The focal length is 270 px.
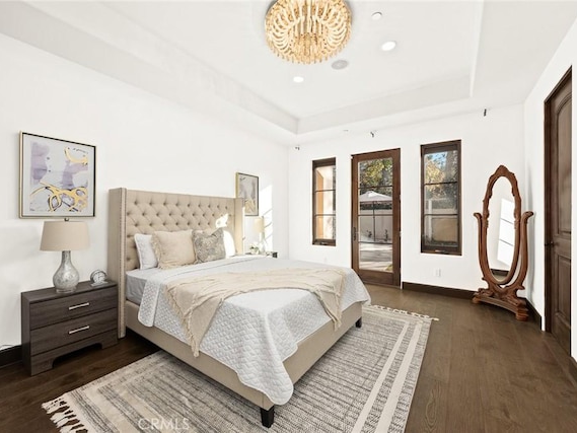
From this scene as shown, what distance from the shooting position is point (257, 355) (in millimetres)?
1536

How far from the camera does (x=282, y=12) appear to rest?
6.61 ft

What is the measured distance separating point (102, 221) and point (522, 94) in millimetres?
4992

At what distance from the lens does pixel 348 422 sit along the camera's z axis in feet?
5.08

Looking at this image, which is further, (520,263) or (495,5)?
(520,263)

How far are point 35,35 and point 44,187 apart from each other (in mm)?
1204

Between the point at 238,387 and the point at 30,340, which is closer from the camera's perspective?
the point at 238,387

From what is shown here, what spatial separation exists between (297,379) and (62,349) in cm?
189

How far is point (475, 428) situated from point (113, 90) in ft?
13.4

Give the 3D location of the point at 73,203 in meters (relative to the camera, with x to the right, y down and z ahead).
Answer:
(-2.04, -0.12, 2.55)

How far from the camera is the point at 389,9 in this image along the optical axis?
2222mm

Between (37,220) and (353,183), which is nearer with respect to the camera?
(37,220)

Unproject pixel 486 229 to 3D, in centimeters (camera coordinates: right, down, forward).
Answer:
(255, 17, 344)

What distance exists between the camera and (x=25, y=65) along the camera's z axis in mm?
2283

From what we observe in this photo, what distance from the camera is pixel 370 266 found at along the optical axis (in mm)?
4702

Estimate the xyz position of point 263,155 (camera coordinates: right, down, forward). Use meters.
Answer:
(-0.46, -1.11, 4.90)

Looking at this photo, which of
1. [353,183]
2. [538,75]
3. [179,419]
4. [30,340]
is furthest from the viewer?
[353,183]

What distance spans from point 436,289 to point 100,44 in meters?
4.88

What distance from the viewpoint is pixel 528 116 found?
128 inches

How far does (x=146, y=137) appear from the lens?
3.15 metres

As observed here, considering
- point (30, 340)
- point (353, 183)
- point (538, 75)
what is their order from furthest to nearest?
point (353, 183)
point (538, 75)
point (30, 340)

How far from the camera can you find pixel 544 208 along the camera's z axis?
2711mm

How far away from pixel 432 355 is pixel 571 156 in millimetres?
1976
